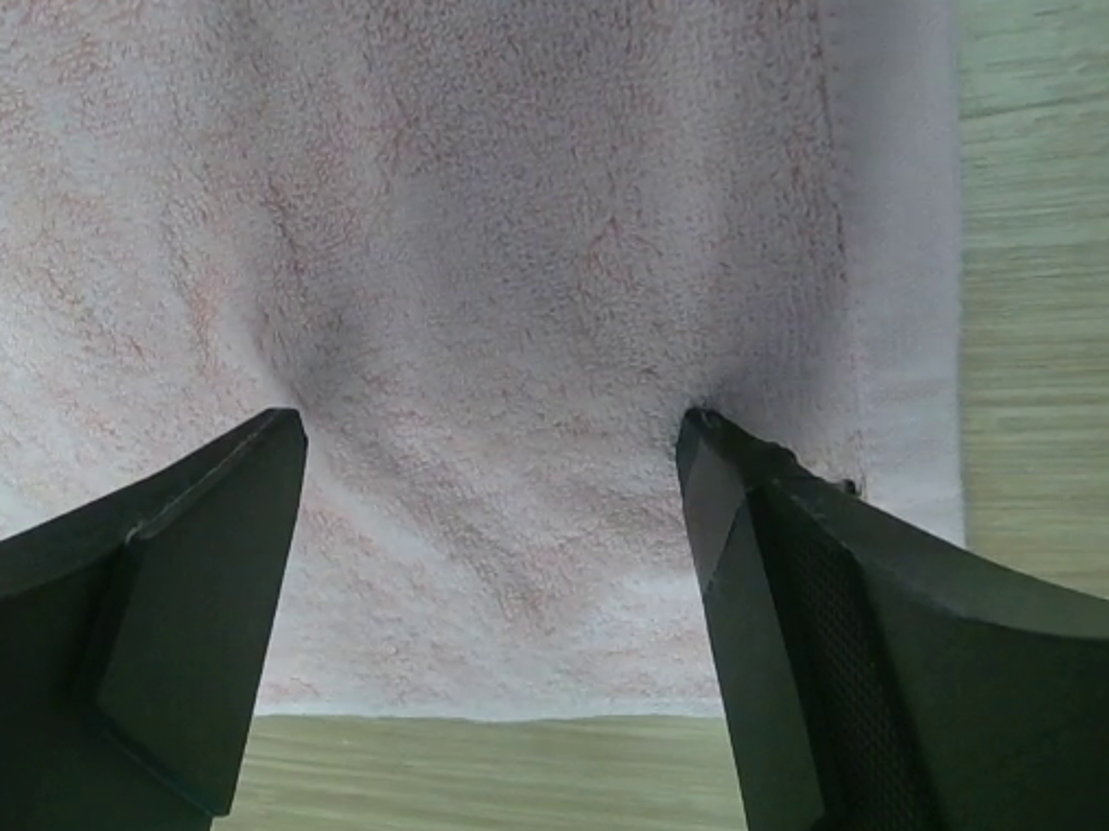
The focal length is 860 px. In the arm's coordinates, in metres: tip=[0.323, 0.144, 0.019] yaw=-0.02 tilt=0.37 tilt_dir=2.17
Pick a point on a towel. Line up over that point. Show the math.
Towel: at (480, 134)
Spot straight below the gripper: (497, 408)
Offset right in the image ≈ -0.003 m
Offset up in the image ≈ 0.051 m
Image right, in the arm's axes = (cos(yaw), sin(yaw)) = (cos(-0.02), sin(-0.02)) = (1.000, -0.020)
Image up, in the arm's axes = (-sin(yaw), cos(yaw)) = (0.020, 1.000)
Move = offset right · image right + offset up · image up = -0.003 · (1.000, -0.020) + 0.051 · (0.020, 1.000) = (-0.002, 0.051) m
New position = tip + move = (0.323, 0.144) + (-0.002, 0.051) = (0.321, 0.195) m
Length of the move = √((-0.002)² + 0.051²) = 0.051 m
Lined up already (within 0.02 m)? 0.051 ≥ 0.02, so no
